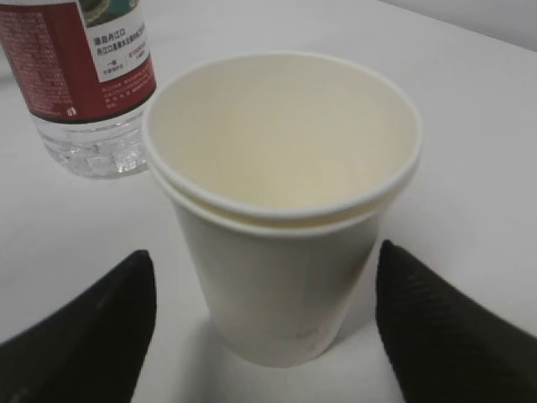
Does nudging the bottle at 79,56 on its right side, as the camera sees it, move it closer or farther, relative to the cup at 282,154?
farther
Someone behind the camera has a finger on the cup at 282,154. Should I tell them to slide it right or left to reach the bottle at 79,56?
left
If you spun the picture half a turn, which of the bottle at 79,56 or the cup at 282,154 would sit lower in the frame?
the bottle
